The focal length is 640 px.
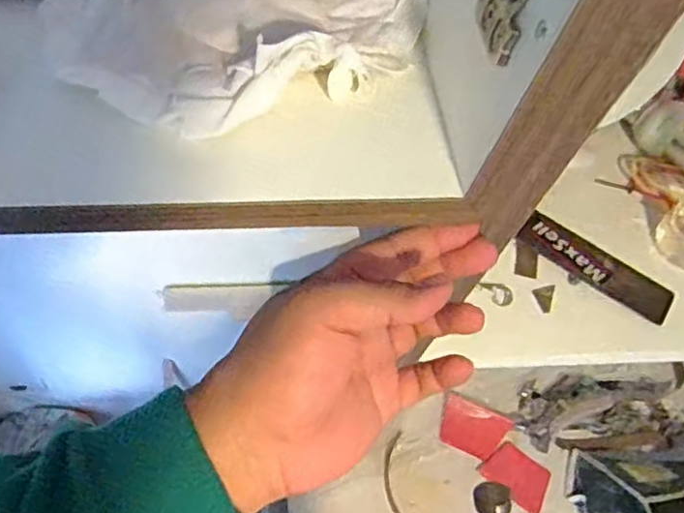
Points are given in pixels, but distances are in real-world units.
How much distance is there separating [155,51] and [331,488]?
852 mm

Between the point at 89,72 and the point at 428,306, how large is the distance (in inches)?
7.48

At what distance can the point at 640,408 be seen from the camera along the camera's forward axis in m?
1.170

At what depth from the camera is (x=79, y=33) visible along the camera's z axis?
12.17 inches

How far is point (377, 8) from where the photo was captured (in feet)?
1.140

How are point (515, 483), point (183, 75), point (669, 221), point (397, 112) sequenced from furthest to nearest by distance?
point (515, 483), point (669, 221), point (397, 112), point (183, 75)

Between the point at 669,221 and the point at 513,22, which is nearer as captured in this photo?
the point at 513,22

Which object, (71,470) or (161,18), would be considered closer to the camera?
(71,470)

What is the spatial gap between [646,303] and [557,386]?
66.5cm

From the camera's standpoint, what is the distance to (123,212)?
0.276 meters

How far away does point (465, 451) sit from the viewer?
1.079 meters

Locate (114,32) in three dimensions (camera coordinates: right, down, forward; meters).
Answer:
(-0.114, -0.110, 0.313)

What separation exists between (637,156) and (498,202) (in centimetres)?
36.2

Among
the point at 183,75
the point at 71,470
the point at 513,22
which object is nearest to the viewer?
the point at 71,470

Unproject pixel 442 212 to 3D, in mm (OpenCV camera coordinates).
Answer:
(44, -20, 315)

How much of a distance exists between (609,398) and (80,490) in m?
1.082

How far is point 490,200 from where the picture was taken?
0.309 metres

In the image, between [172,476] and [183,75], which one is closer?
[172,476]

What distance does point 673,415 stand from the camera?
3.926ft

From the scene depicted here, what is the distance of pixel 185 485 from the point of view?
245 mm

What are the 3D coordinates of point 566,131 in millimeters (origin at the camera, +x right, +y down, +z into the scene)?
(86, -49, 277)

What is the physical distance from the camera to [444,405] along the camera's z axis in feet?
3.626

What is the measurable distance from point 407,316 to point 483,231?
0.076 metres
